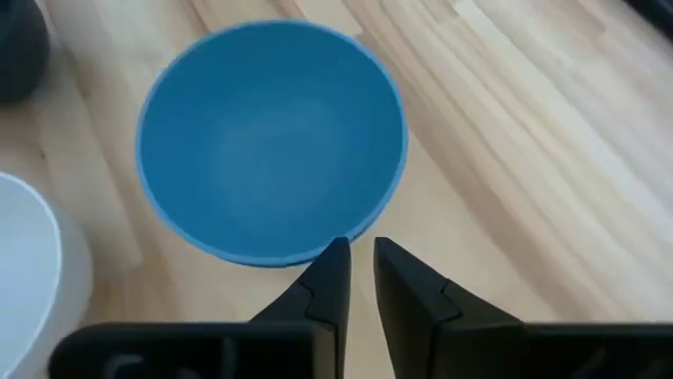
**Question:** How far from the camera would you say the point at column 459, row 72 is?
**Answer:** Estimated at 0.331 m.

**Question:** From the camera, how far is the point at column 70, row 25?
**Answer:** It's about 0.356 m away.

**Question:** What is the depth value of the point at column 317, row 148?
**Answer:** Roughly 0.234 m.

